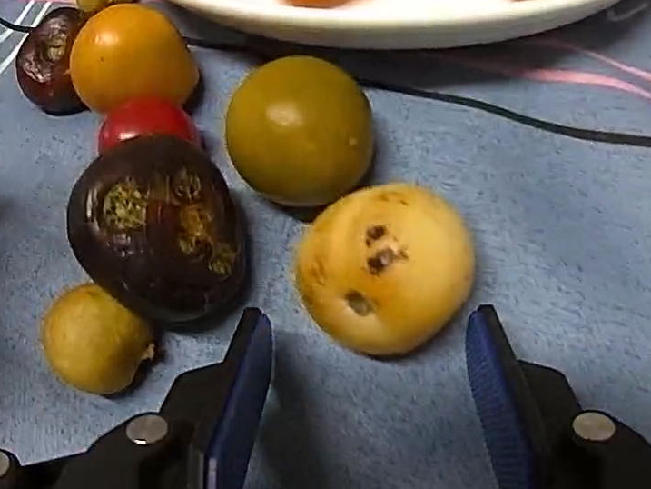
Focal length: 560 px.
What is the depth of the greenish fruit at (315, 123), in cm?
14.0
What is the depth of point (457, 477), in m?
0.11
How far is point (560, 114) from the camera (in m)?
0.16
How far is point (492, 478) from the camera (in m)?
0.11
